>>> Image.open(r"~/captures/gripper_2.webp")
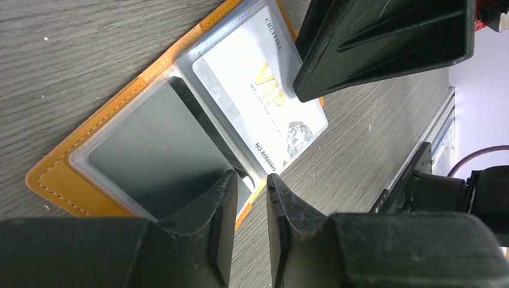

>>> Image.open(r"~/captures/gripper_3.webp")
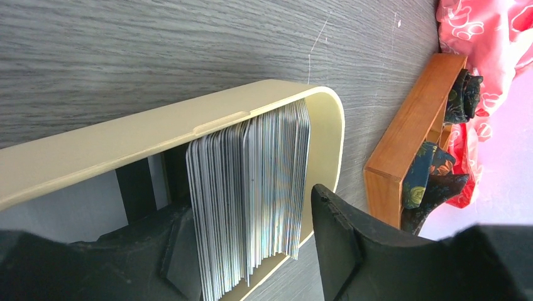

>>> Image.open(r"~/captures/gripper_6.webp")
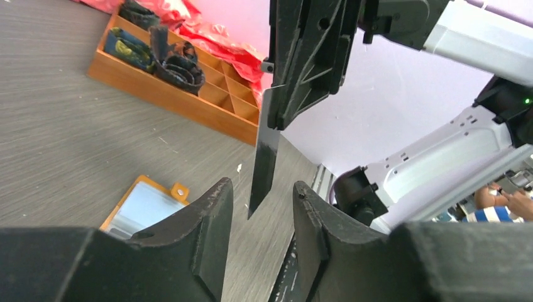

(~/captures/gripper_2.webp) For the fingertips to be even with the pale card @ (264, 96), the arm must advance 3.6 cm.
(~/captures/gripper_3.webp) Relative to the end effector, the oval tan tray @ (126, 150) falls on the left.
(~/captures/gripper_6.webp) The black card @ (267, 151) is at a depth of 18.2 cm.
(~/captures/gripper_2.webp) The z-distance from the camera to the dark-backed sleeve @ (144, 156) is 11.3 cm.
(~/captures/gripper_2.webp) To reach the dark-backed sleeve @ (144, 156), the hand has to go left.
